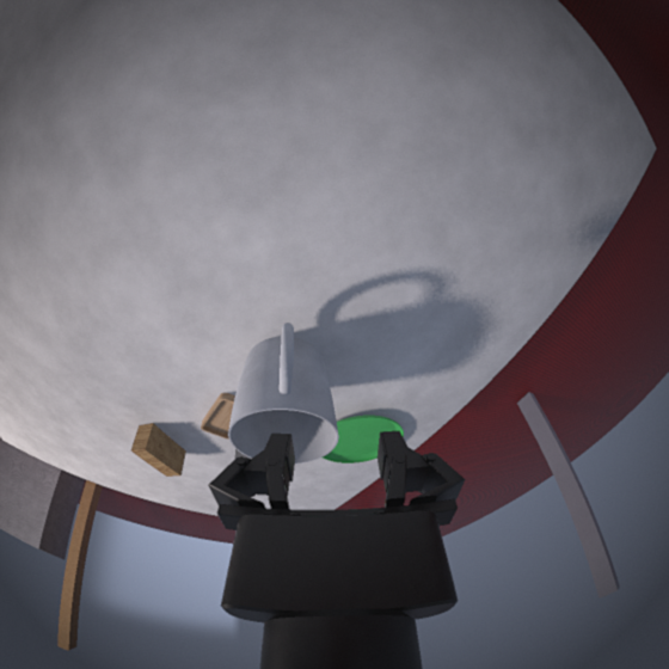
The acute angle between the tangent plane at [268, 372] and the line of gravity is 4 degrees.
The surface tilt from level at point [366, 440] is 0 degrees.
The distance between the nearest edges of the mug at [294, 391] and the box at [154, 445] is 19.6 centimeters.
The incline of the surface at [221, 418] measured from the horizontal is 0 degrees.
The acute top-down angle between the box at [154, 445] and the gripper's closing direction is 75 degrees.
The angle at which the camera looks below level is 50 degrees.
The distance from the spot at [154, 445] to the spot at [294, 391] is 28.9 centimeters.
